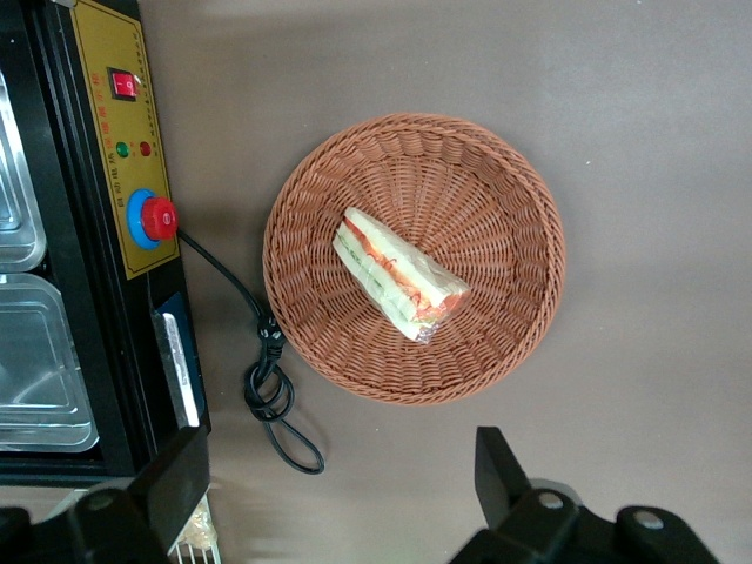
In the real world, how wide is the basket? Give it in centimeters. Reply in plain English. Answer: 29.4 cm wide.
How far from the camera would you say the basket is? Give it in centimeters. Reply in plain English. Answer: 47.0 cm or so.
